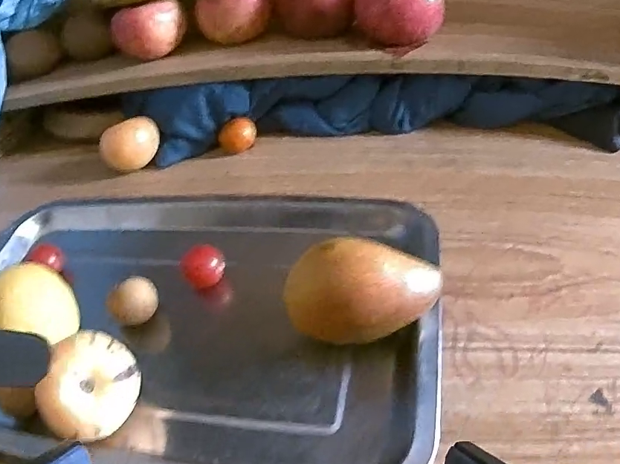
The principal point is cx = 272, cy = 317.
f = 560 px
Query: The camera defines the axes x forward, y right, z up. What's the position of the brown pear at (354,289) relative to it in centimetres?
Result: (25.3, 3.9, 1.1)
